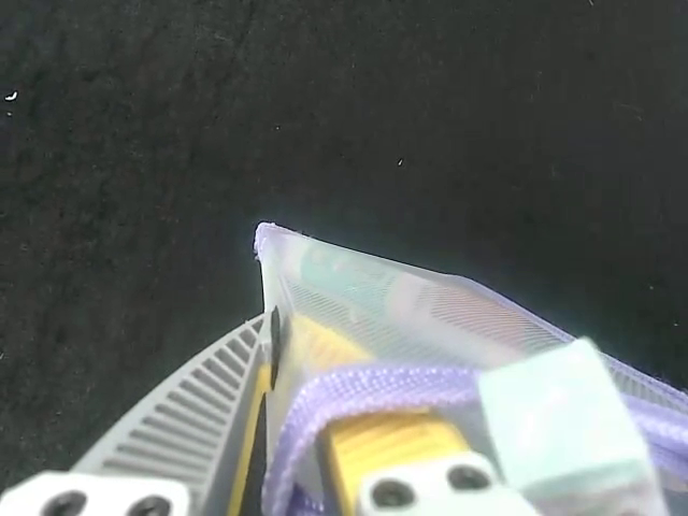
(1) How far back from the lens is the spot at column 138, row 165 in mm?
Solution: Roughly 280mm.
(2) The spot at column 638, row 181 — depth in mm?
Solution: 321mm from the camera.
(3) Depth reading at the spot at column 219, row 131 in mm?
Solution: That's 289mm.
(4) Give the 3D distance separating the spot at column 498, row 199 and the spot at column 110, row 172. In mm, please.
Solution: Roughly 232mm in a straight line.
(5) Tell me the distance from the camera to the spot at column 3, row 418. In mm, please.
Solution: Somewhere near 255mm.
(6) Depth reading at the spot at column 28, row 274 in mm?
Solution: That's 266mm.
